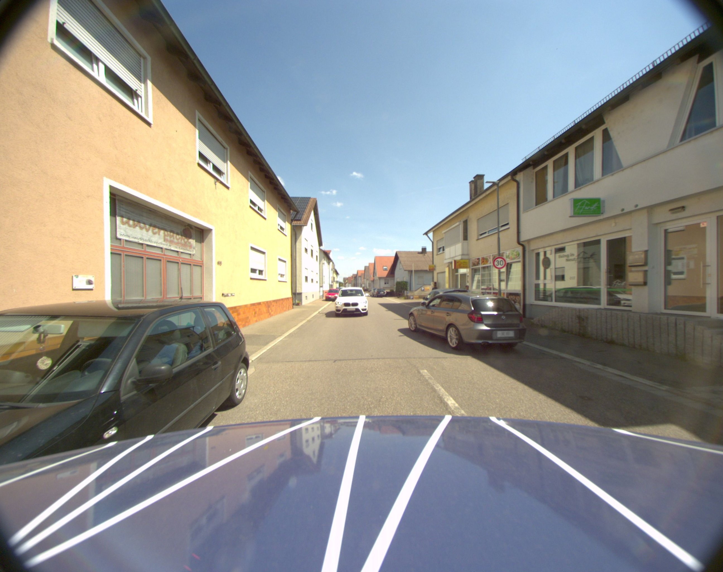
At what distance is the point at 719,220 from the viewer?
5.49 metres

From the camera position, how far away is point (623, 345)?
20.8ft

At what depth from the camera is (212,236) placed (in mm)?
7702

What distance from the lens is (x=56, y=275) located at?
11.8 feet

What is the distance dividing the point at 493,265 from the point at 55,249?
13293mm

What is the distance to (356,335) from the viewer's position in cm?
893

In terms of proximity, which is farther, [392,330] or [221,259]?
[392,330]

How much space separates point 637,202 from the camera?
6.61 m

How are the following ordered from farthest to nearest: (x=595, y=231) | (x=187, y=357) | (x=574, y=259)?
1. (x=574, y=259)
2. (x=595, y=231)
3. (x=187, y=357)

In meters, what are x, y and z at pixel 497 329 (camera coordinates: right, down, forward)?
(2.98, 0.89, 5.60)

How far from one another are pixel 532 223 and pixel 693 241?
4408mm

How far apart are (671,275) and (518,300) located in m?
5.37

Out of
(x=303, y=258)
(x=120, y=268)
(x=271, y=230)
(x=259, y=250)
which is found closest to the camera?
(x=120, y=268)

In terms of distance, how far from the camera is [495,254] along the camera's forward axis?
13819 millimetres

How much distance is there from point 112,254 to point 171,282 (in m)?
1.62

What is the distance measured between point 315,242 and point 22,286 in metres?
27.4

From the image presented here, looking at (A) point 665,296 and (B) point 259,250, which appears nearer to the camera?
(A) point 665,296

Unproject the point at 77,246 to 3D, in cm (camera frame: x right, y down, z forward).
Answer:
(-435, -64, 387)

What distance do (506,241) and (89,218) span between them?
48.0ft

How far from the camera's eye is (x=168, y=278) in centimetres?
621

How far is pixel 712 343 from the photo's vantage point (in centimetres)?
478

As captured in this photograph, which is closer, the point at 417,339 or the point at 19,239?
the point at 19,239

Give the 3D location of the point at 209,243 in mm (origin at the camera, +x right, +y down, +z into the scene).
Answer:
(-4764, -1394, 7875)
